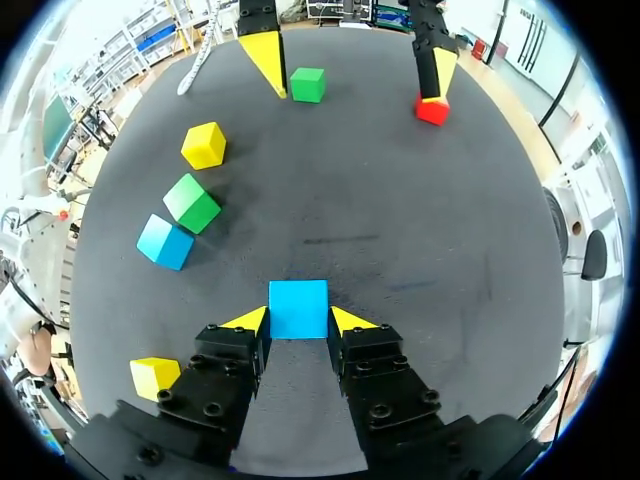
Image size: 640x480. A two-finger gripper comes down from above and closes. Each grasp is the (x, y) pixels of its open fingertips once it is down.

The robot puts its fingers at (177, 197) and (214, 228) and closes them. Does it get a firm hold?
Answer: Yes

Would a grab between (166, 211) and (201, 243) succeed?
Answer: Yes

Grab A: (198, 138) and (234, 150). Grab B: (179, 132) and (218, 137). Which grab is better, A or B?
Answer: A

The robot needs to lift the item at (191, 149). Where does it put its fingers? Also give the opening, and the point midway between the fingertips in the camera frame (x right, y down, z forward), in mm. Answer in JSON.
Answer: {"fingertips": [[178, 166], [240, 134]], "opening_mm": 69, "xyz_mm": [-94, -79, 176]}

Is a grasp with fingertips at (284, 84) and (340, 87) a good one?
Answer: Yes

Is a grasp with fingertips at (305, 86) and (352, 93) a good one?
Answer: No

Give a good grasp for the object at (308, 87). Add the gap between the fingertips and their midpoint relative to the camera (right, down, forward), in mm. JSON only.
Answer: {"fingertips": [[286, 88], [332, 92]], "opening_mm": 54, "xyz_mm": [4, -158, 196]}

